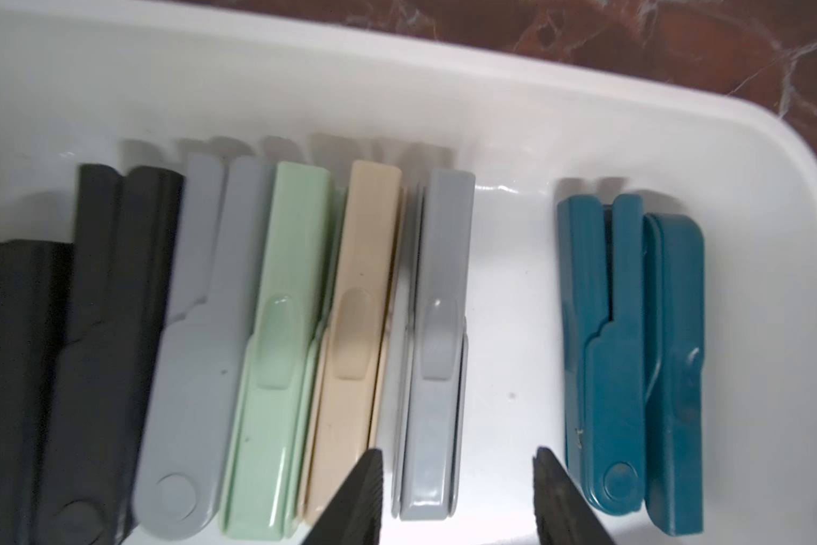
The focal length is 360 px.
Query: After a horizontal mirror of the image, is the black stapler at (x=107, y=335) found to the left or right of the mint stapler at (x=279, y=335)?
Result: right
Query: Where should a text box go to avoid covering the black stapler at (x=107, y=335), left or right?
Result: right
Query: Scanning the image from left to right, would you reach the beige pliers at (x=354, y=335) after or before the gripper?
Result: before
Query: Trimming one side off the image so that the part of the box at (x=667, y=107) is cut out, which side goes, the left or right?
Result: right
